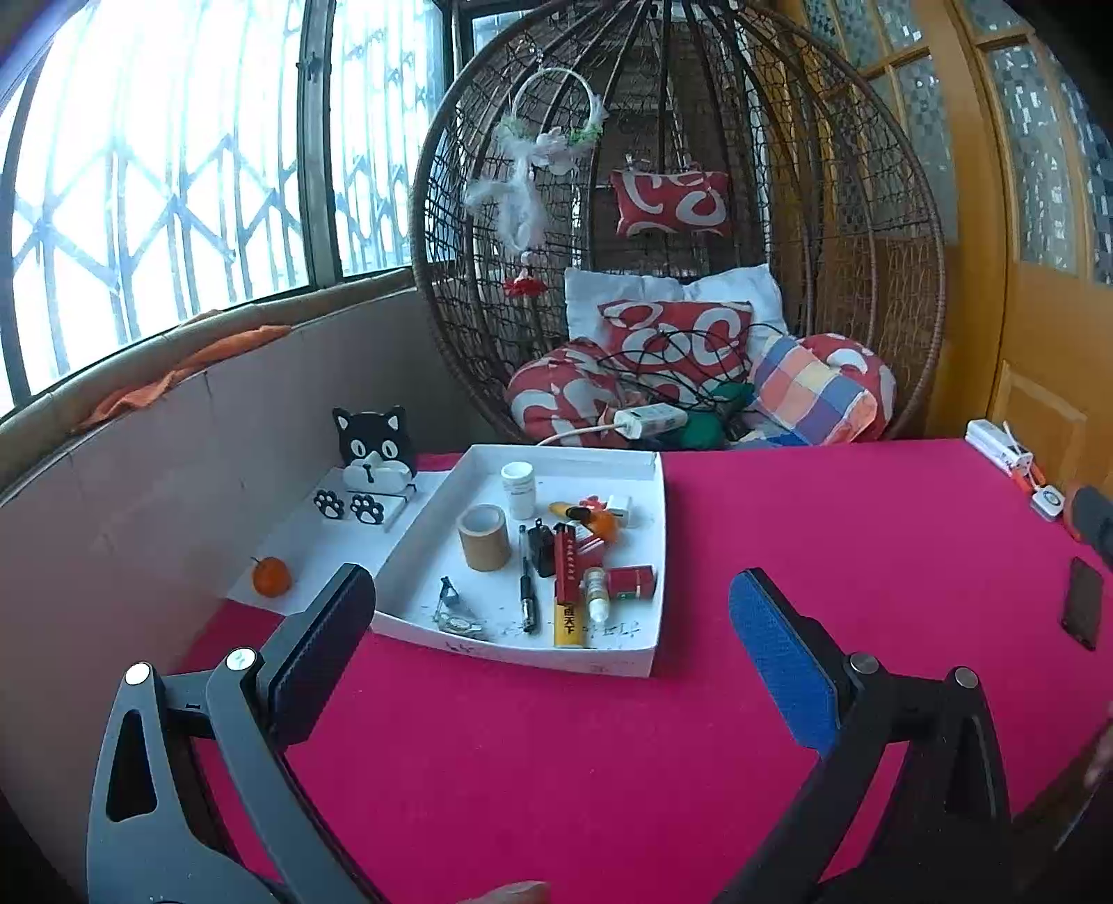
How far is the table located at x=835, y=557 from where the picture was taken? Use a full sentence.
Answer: The camera is separated from the table located at x=835, y=557 by 374 mm.
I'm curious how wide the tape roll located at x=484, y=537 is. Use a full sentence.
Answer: A grasp on the tape roll located at x=484, y=537 requires a jaw opening of about 46 mm.
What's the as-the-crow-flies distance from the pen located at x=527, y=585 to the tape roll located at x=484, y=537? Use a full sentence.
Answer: The actual distance between the pen located at x=527, y=585 and the tape roll located at x=484, y=537 is close to 60 mm.
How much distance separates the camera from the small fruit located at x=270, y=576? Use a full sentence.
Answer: The small fruit located at x=270, y=576 is at a depth of 373 mm.
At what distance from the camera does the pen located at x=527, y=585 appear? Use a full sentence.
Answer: The picture puts the pen located at x=527, y=585 at a depth of 387 mm.
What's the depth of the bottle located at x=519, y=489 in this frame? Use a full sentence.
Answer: The bottle located at x=519, y=489 is at a depth of 468 mm.
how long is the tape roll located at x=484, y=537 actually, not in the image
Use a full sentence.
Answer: Measured end to end, the tape roll located at x=484, y=537 is approximately 69 mm.
